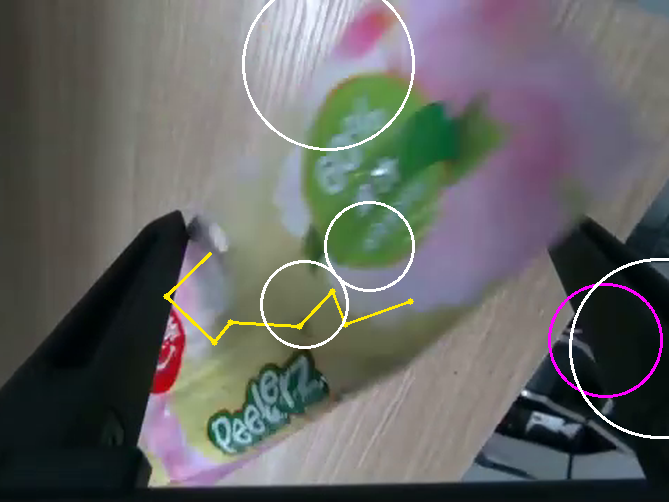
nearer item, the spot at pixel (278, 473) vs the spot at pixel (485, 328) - The spot at pixel (485, 328).
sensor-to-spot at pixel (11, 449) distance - 6 centimetres.
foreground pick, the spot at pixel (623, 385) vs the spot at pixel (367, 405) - The spot at pixel (623, 385).
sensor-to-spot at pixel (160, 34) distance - 23 centimetres.
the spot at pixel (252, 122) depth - 23 centimetres.
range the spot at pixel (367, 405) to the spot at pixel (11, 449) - 25 centimetres.
